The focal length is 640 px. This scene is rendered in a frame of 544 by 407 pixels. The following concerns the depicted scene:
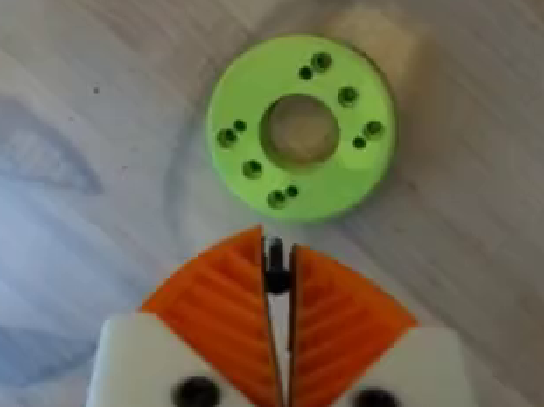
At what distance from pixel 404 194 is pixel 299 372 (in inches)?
7.05

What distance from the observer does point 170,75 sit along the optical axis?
321mm

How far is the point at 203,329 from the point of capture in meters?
0.167

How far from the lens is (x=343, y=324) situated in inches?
6.52

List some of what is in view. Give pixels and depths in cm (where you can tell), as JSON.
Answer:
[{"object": "small black screw", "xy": [275, 261]}, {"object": "yellow-green disc", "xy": [303, 126], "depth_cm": 31.5}]

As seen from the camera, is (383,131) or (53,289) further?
(53,289)

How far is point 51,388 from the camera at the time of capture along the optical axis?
0.393m

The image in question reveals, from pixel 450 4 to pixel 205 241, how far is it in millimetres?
169

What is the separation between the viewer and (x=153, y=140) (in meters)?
0.333

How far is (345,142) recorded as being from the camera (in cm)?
29.8

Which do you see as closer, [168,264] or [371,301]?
[371,301]

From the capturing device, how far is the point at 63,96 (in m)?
0.333

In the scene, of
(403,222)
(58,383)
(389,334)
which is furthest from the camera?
(58,383)

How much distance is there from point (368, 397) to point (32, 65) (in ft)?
0.858

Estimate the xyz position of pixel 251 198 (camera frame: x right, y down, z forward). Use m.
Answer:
(-0.010, -0.002, 0.315)

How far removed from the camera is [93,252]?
0.359 meters

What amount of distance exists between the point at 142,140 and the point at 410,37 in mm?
142

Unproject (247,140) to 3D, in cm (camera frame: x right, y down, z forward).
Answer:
(-1.2, -3.0, 30.6)
